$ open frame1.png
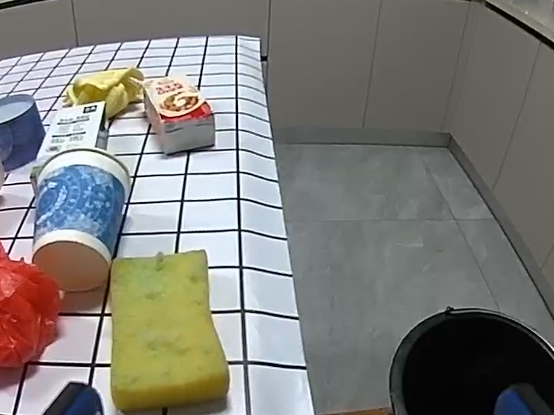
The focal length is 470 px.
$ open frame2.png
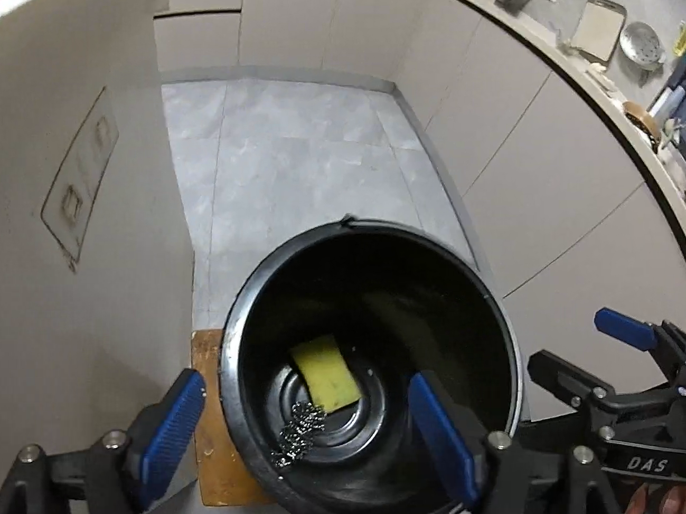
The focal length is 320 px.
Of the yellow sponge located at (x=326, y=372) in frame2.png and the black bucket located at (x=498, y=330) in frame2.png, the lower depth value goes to the black bucket.
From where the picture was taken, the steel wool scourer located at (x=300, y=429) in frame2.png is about 37.0 centimeters away.
